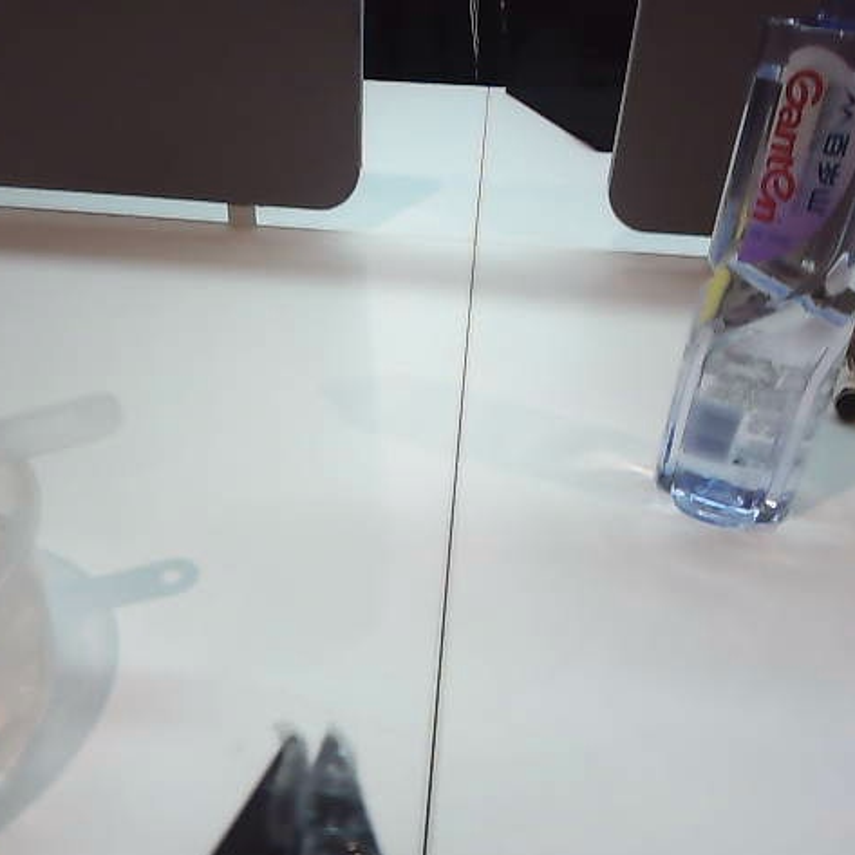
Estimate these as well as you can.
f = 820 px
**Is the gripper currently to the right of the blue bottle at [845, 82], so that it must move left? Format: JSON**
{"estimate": false}

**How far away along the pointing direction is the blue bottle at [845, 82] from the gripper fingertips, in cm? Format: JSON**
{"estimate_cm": 23.9}

